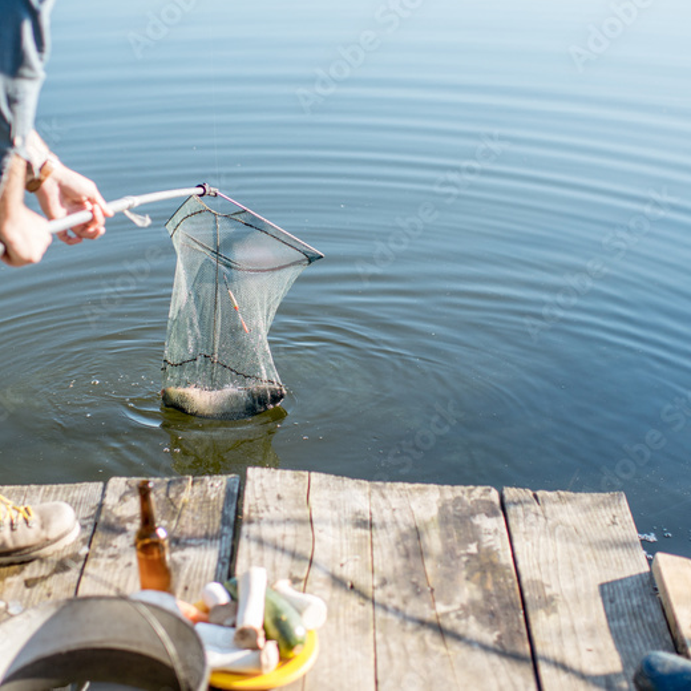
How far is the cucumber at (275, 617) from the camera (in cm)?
221.1
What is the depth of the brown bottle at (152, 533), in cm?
244.3
